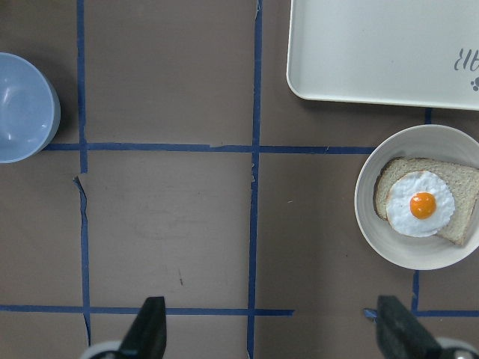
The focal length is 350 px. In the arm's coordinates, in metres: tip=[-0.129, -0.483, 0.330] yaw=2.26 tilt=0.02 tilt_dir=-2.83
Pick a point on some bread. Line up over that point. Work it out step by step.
Bread: pixel (461, 179)
Going straight down, the gripper lands at: (248, 200)
Offset right in the image ~ 0.293 m
Offset up in the image ~ 0.028 m
Image right, in the arm's axes = (cos(yaw), sin(yaw)) = (cos(2.26), sin(2.26)) = (-0.636, 0.772)
Image up, in the arm's axes = (-sin(yaw), cos(yaw)) = (-0.772, -0.636)
Move = offset right * image right + offset up * image up = 0.293 * (-0.636, 0.772) + 0.028 * (-0.772, -0.636) = (-0.208, 0.208) m
Goal = tip + move = (-0.129, -0.483) + (-0.208, 0.208) = (-0.337, -0.275) m
Length of the move = sqrt((-0.208)**2 + 0.208**2) = 0.294 m
Lined up already (within 0.02 m)? 0.294 >= 0.02, so no
